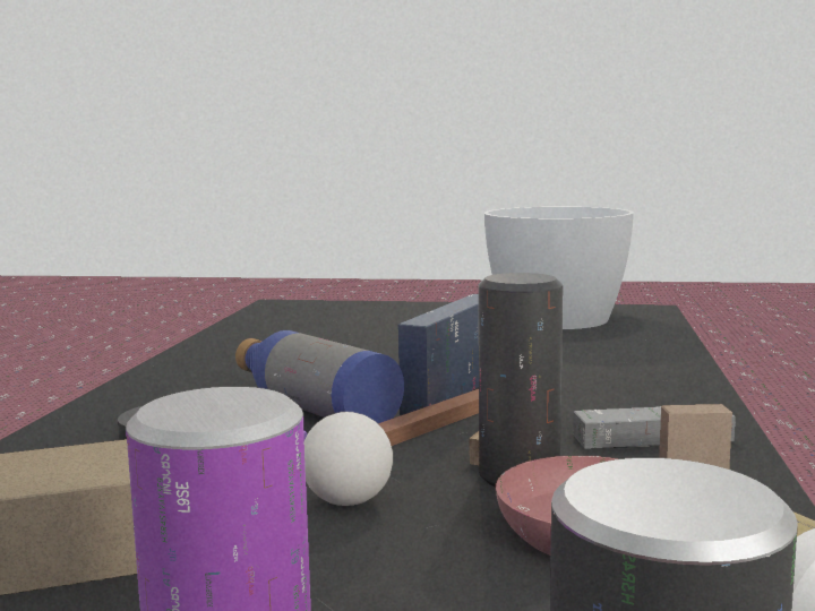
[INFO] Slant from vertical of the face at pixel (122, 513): 0 deg
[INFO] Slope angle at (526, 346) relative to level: 90 deg
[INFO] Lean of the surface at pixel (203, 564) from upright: 0 deg
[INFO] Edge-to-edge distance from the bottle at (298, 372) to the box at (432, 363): 7 mm
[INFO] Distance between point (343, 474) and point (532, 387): 128 mm
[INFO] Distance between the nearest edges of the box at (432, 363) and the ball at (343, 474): 140 mm
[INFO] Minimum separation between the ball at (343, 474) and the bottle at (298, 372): 88 mm
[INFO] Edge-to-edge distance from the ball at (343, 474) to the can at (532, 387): 61 mm
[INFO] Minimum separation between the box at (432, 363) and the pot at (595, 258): 192 mm
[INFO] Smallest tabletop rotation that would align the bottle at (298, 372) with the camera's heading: 42 deg
